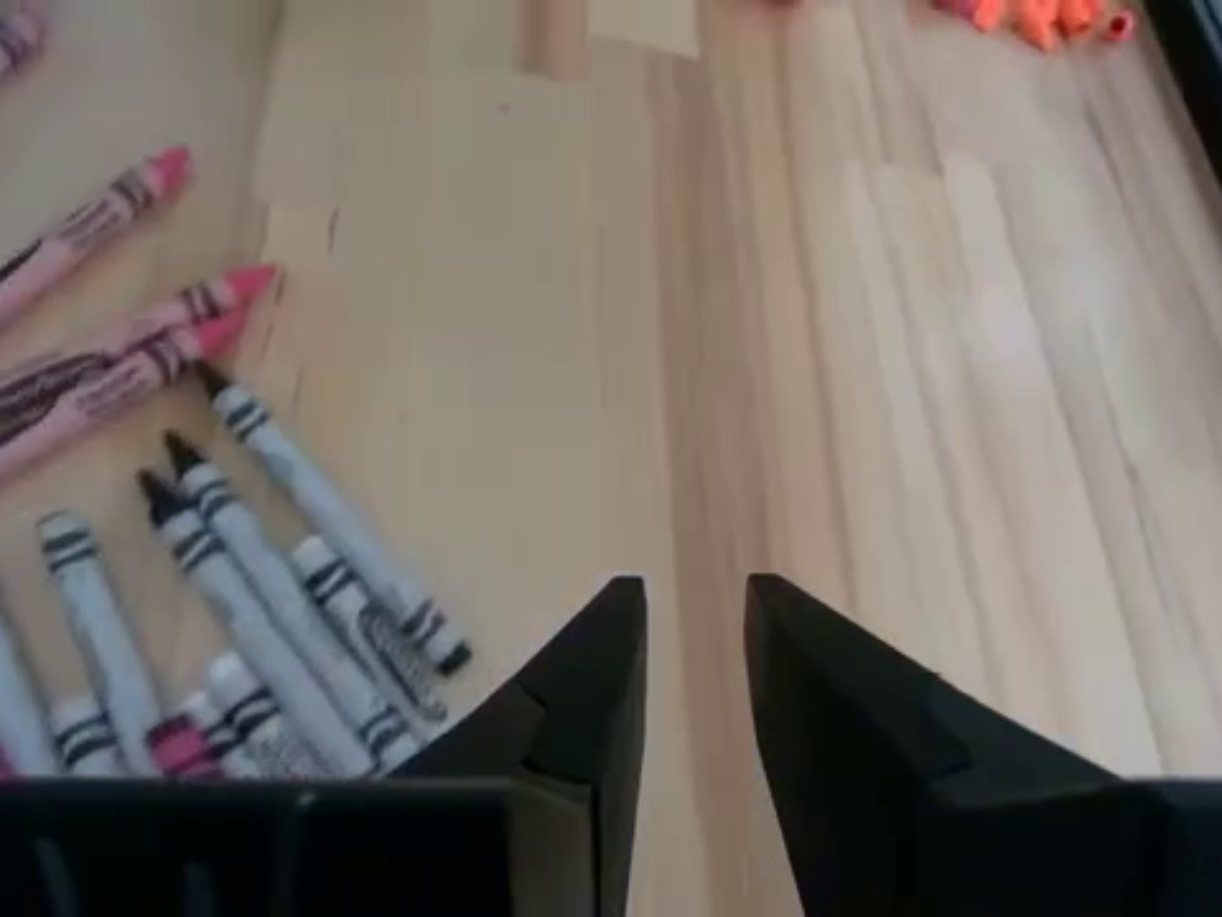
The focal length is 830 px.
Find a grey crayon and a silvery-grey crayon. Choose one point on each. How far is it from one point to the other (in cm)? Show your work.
Grey crayon: at (118, 673), depth ≈ 15.6 cm
Silvery-grey crayon: at (334, 513), depth ≈ 18.3 cm
Offset across the image ≈ 4.3 cm
Depth offset = 18.3 - 15.6 = 2.7 cm
Distance = √(offset across the image² + depth offset²) = √(4.3² + 2.7²) = 5.1 cm
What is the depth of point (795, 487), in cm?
22.9
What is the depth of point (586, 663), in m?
0.079
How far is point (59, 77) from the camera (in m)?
0.209
